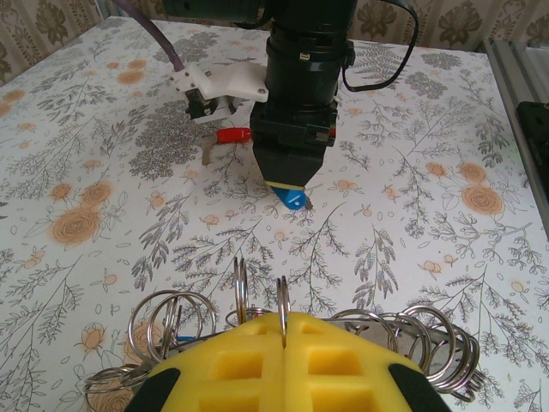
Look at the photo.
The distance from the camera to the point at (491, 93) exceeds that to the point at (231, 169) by 10.0cm.
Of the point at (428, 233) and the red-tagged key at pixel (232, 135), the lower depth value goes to the point at (428, 233).
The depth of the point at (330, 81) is 24.0cm.
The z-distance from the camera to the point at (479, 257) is 29.1cm.
